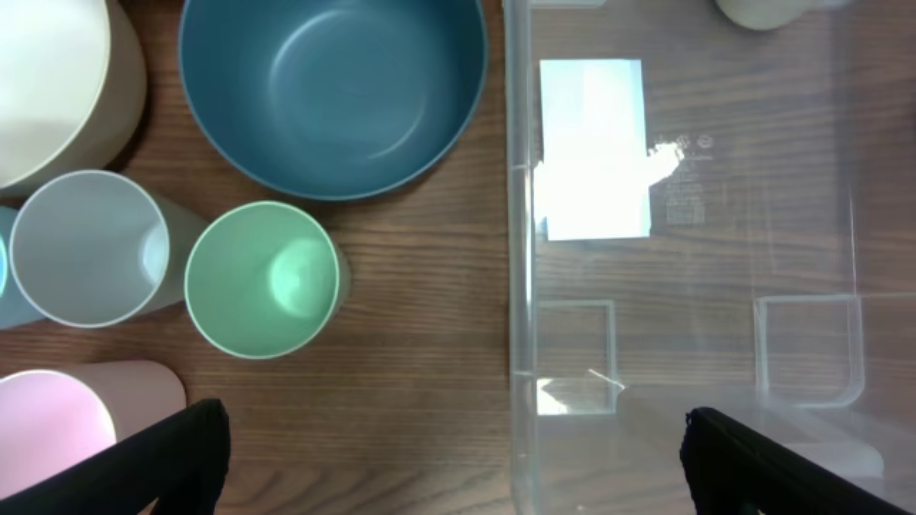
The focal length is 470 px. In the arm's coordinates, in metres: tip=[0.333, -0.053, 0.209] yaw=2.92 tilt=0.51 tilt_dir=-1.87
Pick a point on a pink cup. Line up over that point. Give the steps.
Pink cup: at (75, 408)
Going straight down, the gripper lands at: (444, 326)
Offset right in the image ≈ -0.221 m
Offset up in the image ≈ -0.050 m
Image right, in the arm's axes = (cos(yaw), sin(yaw)) = (cos(2.92), sin(2.92)) = (-0.976, 0.220)
Image up, in the arm's axes = (-sin(yaw), cos(yaw)) = (-0.220, -0.976)
Move = offset right × image right + offset up × image up = -0.221 × (-0.976, 0.220) + (-0.050) × (-0.220, -0.976) = (0.227, 0.000) m
Goal = tip + move = (0.333, -0.053) + (0.227, 0.000) = (0.560, -0.053) m
Length of the move = √(0.227² + 0.000²) = 0.227 m
Already lined up (within 0.02 m)? 0.227 ≥ 0.02, so no
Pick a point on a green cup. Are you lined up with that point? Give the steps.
Green cup: at (268, 271)
Going straight down, the gripper lands at: (444, 326)
Offset right in the image ≈ -0.115 m
Offset up in the image ≈ 0.034 m
Image right, in the arm's axes = (cos(yaw), sin(yaw)) = (cos(2.92), sin(2.92)) = (-0.976, 0.220)
Image up, in the arm's axes = (-sin(yaw), cos(yaw)) = (-0.220, -0.976)
Move = offset right × image right + offset up × image up = -0.115 × (-0.976, 0.220) + 0.034 × (-0.220, -0.976) = (0.105, -0.058) m
Goal = tip + move = (0.333, -0.053) + (0.105, -0.058) = (0.438, -0.111) m
Length of the move = √(0.105² + (-0.058)²) = 0.120 m
Lined up (within 0.02 m)? 0.120 ≥ 0.02, so no
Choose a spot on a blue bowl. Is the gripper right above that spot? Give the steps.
Blue bowl: at (335, 83)
Going straight down, the gripper lands at: (444, 326)
Offset right in the image ≈ -0.077 m
Offset up in the image ≈ 0.163 m
Image right, in the arm's axes = (cos(yaw), sin(yaw)) = (cos(2.92), sin(2.92)) = (-0.976, 0.220)
Image up, in the arm's axes = (-sin(yaw), cos(yaw)) = (-0.220, -0.976)
Move = offset right × image right + offset up × image up = -0.077 × (-0.976, 0.220) + 0.163 × (-0.220, -0.976) = (0.039, -0.176) m
Goal = tip + move = (0.333, -0.053) + (0.039, -0.176) = (0.372, -0.229) m
Length of the move = √(0.039² + (-0.176)²) = 0.180 m
Lined up (within 0.02 m)? 0.180 ≥ 0.02, so no
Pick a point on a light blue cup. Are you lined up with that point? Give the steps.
Light blue cup: at (17, 312)
Going straight down, the gripper lands at: (444, 326)
Offset right in the image ≈ -0.223 m
Offset up in the image ≈ 0.010 m
Image right, in the arm's axes = (cos(yaw), sin(yaw)) = (cos(2.92), sin(2.92)) = (-0.976, 0.220)
Image up, in the arm's axes = (-sin(yaw), cos(yaw)) = (-0.220, -0.976)
Move = offset right × image right + offset up × image up = -0.223 × (-0.976, 0.220) + 0.010 × (-0.220, -0.976) = (0.215, -0.059) m
Goal = tip + move = (0.333, -0.053) + (0.215, -0.059) = (0.548, -0.112) m
Length of the move = √(0.215² + (-0.059)²) = 0.223 m
Lined up (within 0.02 m)? 0.223 ≥ 0.02, so no
